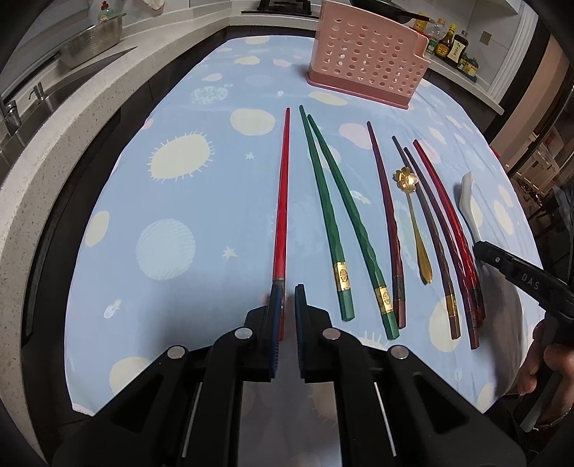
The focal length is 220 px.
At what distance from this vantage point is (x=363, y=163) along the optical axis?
20.6 centimetres

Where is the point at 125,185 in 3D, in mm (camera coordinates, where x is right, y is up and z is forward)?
(-151, 45, 163)

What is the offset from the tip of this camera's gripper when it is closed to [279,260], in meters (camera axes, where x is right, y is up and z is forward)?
(-0.005, 0.017, 0.017)

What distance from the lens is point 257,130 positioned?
20.9cm

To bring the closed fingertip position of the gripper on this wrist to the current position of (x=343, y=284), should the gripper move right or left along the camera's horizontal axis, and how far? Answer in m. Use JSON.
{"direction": "right", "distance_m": 0.038}

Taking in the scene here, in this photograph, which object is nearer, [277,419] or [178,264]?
[277,419]

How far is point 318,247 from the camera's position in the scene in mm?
156

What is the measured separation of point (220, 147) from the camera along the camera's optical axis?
0.630ft

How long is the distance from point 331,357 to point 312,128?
22.0 cm

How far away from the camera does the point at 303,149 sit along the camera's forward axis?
0.20 m

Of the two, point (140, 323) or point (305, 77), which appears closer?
point (140, 323)

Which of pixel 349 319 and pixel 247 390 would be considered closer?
pixel 247 390

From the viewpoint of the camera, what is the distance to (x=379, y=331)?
132 millimetres

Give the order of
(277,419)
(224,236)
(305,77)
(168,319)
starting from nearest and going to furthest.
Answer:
(277,419) < (168,319) < (224,236) < (305,77)

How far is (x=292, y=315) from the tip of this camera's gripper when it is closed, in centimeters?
1.7

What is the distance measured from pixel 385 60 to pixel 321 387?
0.39 m

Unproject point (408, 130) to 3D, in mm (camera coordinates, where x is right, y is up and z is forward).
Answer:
(173, 147, 258)

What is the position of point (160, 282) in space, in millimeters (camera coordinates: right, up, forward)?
(-86, -33, 130)

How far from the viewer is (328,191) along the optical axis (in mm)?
181

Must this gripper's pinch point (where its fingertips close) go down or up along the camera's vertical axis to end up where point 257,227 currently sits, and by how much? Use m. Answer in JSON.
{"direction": "up", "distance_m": 0.039}

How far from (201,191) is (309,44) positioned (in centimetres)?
48.6

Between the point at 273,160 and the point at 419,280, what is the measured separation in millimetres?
163

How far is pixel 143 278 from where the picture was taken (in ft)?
0.42

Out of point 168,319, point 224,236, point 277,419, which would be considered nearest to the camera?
point 277,419

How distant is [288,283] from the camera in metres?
0.14

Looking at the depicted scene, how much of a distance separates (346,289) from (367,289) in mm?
18

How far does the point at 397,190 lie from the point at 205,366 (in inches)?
8.29
